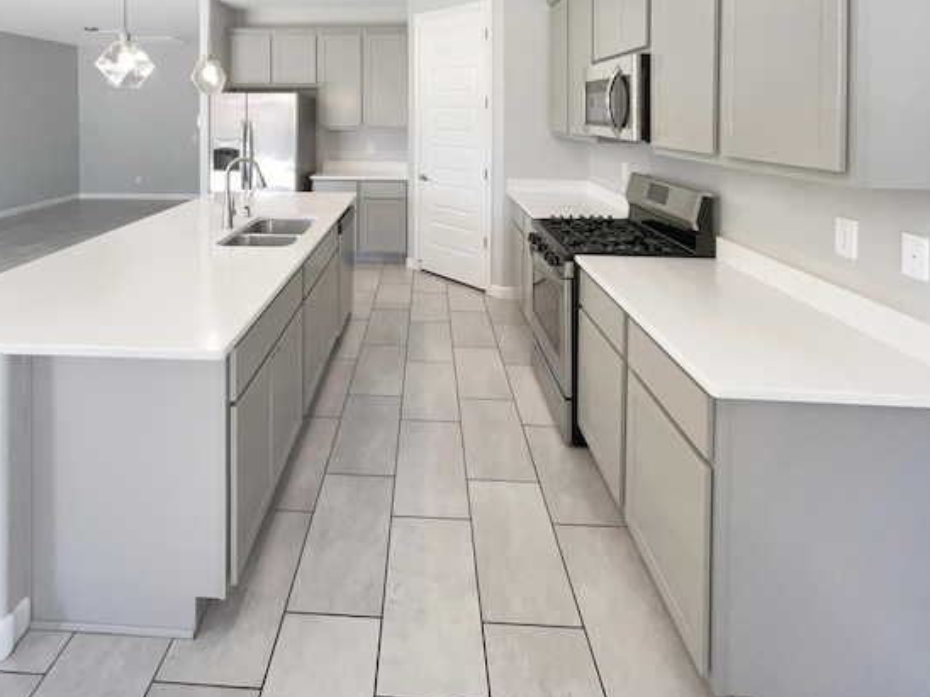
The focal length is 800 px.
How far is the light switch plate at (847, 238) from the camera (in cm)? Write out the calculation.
Edges: (846, 218), (845, 258)
True span ≈ 11.2 cm
Span in pixels = √((846 - 845)² + (258 - 218)²) = 40 px
Distance from the camera = focal length × true span / span in pixels = 800 × 11.2 / 40 = 224.0 cm
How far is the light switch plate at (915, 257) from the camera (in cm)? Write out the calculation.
Edges: (916, 234), (915, 280)
True span ≈ 10.9 cm
Span in pixels = √((916 - 915)² + (280 - 234)²) = 46 px
Distance from the camera = focal length × true span / span in pixels = 800 × 10.9 / 46 = 189.6 cm
